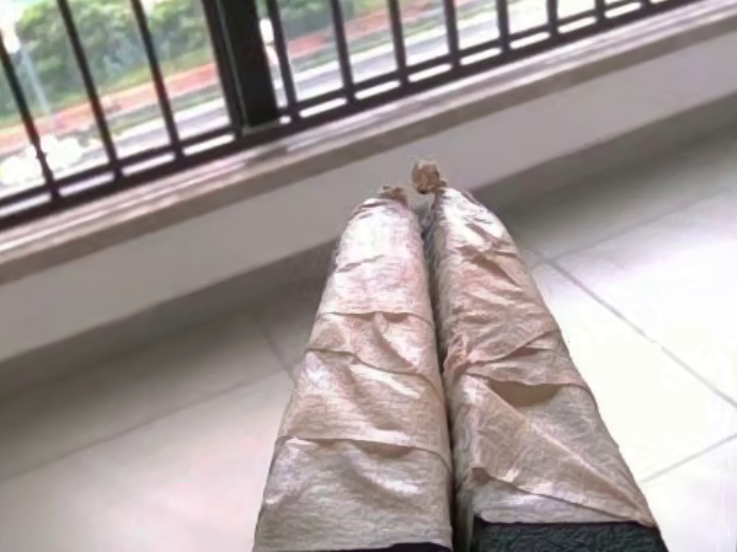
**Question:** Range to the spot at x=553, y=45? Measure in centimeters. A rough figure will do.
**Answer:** 213 centimeters

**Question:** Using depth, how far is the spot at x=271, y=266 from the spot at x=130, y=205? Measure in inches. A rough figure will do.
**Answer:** 13 inches

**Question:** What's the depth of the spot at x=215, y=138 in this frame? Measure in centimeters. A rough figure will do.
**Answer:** 192 centimeters

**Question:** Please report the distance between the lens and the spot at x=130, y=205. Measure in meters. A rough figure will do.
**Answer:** 1.81 meters

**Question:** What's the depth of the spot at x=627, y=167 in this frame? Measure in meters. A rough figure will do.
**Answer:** 2.19 meters

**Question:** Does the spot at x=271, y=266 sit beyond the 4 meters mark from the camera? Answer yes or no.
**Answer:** no

